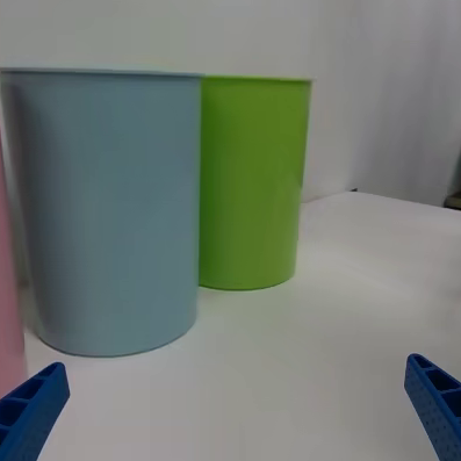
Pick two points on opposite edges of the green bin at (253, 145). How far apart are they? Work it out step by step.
True size ≈ 21.6 cm
Opposite edges: (247, 288), (257, 78)
Size in the image = √((257 - 247)² + (288 - 78)²) = 210 px
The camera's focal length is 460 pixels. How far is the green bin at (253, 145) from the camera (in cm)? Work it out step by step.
Depth = focal length × true size / size in the image = 460 × 21.6 / 210 = 47.3 cm
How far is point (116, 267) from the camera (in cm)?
34.8
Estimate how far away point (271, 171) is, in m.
0.464
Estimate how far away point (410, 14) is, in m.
0.976
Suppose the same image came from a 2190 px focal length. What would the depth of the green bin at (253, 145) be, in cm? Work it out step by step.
Depth = focal length × true size / size in the image = 2190 × 21.6 / 210 = 225.3 cm
